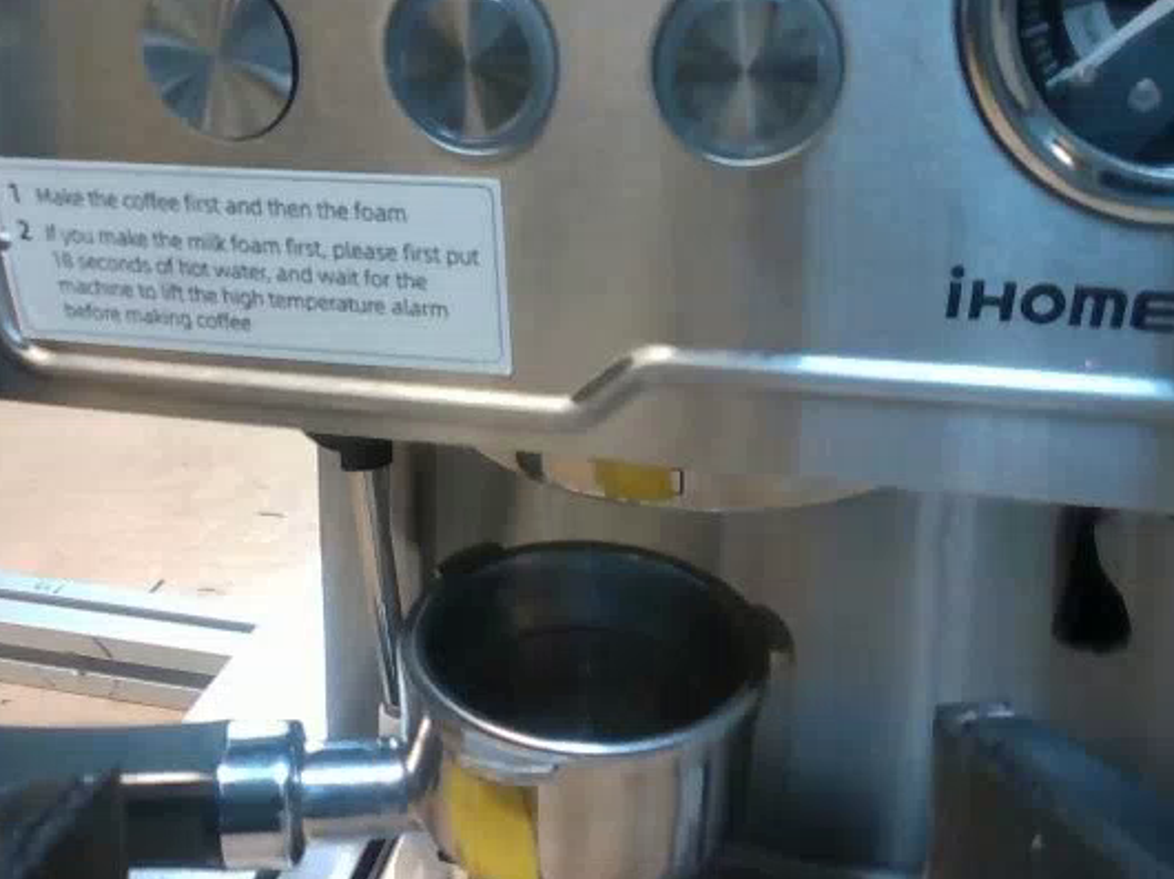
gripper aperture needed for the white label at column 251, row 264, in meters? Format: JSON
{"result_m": 0.025}
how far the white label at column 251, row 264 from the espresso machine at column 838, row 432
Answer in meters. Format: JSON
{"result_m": 0.076}
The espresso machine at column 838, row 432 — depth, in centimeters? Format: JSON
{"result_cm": 16.1}
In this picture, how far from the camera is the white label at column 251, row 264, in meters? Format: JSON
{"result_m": 0.171}
